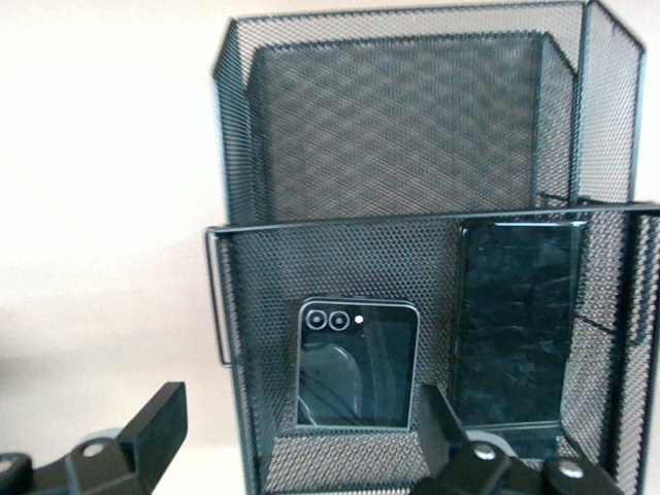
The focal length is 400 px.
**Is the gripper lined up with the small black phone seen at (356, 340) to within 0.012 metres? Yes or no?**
No.

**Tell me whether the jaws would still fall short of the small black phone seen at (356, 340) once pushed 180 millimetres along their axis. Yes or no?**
No.

